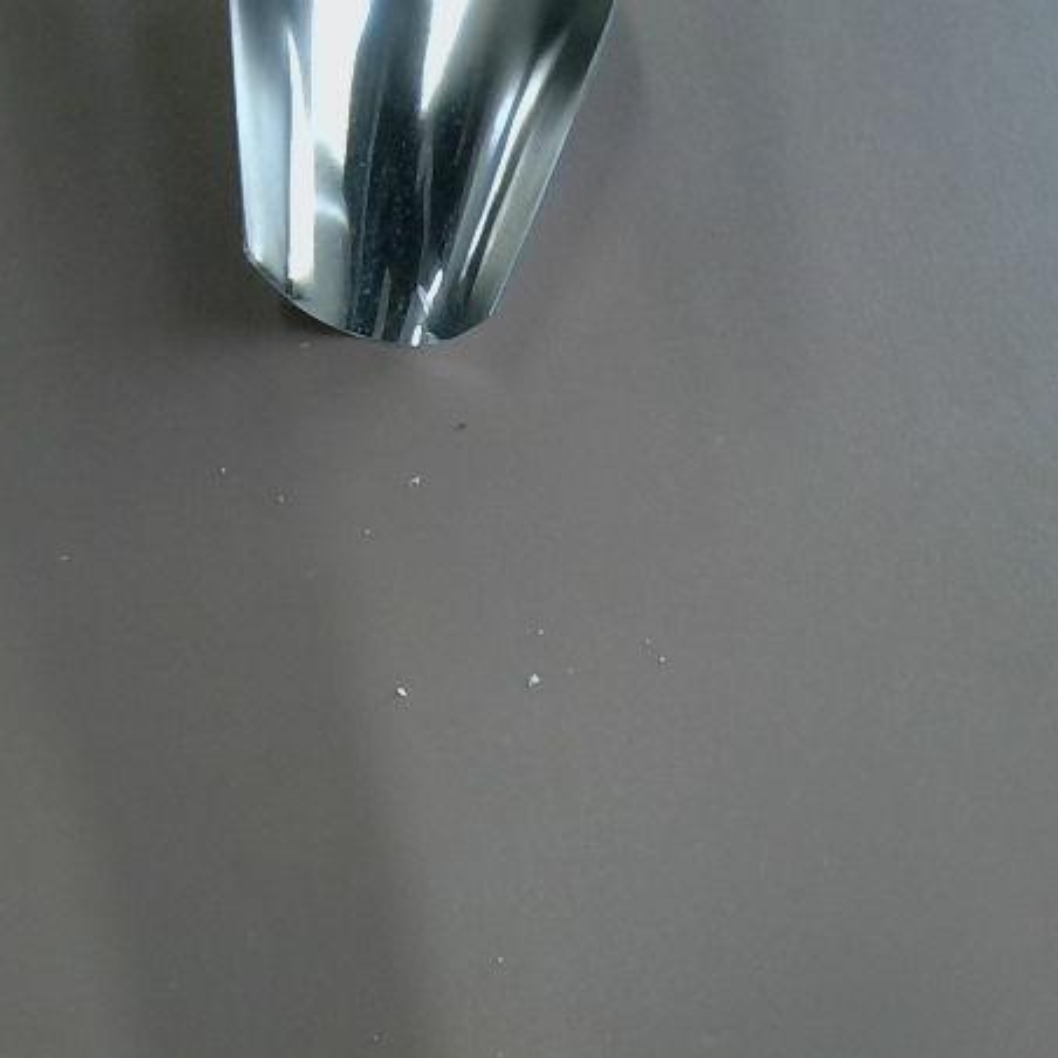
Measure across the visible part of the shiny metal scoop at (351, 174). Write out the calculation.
True size: about 8.1 cm
Endpoints: (239, 174), (553, 174)
Size in the image = 553 - 239 = 314 px
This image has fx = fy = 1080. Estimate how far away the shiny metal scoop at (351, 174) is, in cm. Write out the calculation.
Depth = focal length * true size / size in the image = 1080 * 8.1 / 314 = 27.9 cm
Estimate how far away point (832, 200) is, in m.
0.303
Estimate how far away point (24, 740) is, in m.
0.326
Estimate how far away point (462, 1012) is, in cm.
33.3
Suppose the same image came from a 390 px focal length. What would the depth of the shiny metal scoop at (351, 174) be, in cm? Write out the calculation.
Depth = focal length * true size / size in the image = 390 * 8.1 / 314 = 10.1 cm
